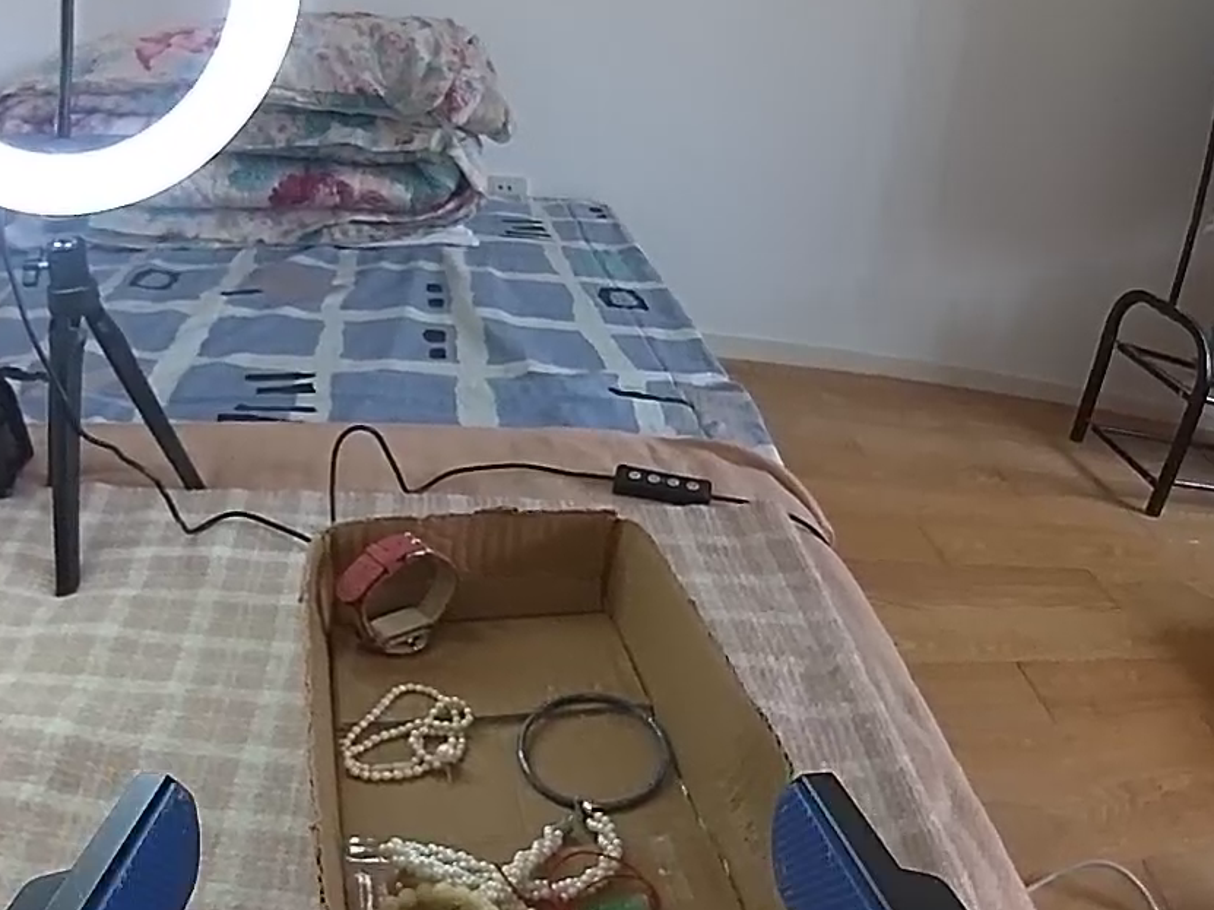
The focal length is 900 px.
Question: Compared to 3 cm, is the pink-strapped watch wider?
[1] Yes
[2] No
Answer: [1] Yes

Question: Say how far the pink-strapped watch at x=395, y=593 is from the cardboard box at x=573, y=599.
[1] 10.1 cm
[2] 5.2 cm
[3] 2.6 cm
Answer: [1] 10.1 cm

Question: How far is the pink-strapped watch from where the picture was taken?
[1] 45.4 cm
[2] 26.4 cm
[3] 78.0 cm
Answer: [1] 45.4 cm

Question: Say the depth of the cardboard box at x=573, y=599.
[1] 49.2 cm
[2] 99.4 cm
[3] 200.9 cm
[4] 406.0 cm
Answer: [1] 49.2 cm

